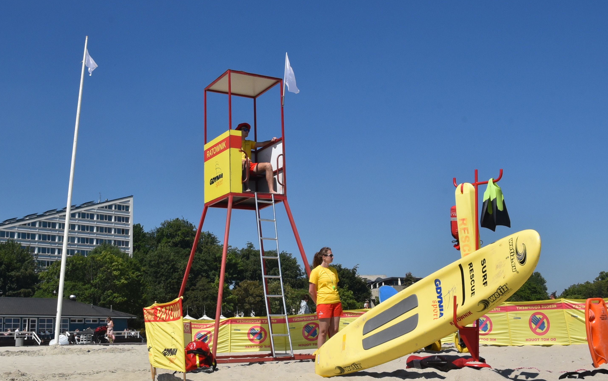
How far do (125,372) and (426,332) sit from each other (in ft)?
15.3

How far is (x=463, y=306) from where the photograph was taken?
5.76 metres

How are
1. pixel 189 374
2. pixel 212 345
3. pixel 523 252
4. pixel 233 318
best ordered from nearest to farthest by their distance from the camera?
pixel 523 252 < pixel 189 374 < pixel 212 345 < pixel 233 318

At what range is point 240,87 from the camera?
12.1 m

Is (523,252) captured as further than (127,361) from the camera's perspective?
No

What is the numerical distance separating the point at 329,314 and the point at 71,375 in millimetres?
3895

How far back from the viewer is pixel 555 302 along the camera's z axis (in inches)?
488

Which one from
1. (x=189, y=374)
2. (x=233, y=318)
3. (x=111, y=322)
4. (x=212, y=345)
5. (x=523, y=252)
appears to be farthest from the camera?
(x=111, y=322)

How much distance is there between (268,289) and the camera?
54503mm

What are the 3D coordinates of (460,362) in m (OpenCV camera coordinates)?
(1.88, 2.08, 6.55)

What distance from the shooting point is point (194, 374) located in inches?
297

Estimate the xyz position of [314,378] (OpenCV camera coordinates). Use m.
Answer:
(0.14, 2.38, 6.93)

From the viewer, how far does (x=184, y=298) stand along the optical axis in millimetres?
56513

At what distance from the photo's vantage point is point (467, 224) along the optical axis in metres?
6.62

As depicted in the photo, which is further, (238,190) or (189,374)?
(238,190)

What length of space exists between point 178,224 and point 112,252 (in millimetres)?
14175

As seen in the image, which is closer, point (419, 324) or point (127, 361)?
point (419, 324)

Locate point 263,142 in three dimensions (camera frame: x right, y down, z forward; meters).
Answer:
(-0.87, -1.05, 11.89)

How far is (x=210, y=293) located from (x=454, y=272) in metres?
51.7

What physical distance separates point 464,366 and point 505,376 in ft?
1.58

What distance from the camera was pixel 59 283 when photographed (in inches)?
853

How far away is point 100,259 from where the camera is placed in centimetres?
5082

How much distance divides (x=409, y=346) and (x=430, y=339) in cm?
25
